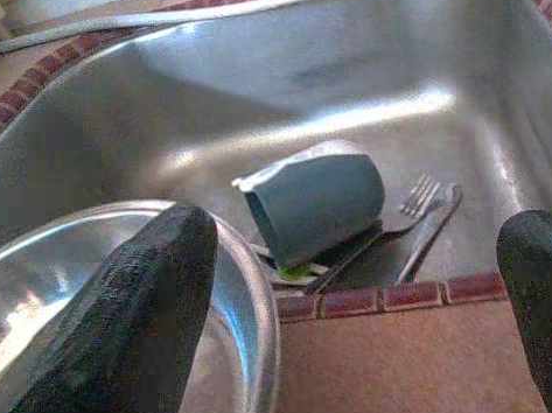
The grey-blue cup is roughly 9.5 centimeters across.
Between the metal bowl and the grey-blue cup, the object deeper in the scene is the grey-blue cup.
